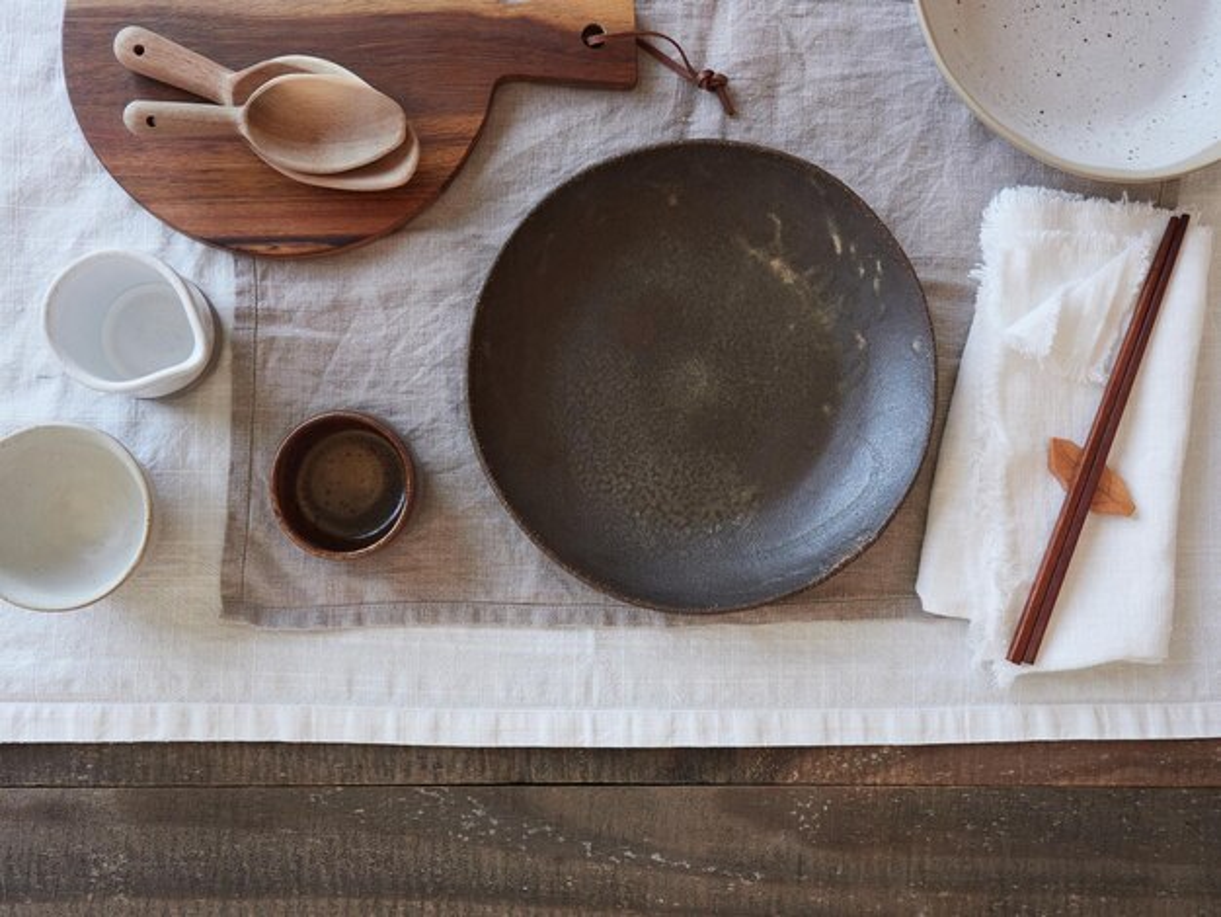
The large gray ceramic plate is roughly 232mm across.
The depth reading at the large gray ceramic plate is 797mm.
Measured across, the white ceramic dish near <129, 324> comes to 85mm.
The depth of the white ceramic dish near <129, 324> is 791mm.
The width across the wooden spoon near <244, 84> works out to 50mm.
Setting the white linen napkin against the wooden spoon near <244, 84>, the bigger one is the white linen napkin.
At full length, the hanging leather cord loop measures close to 77mm.
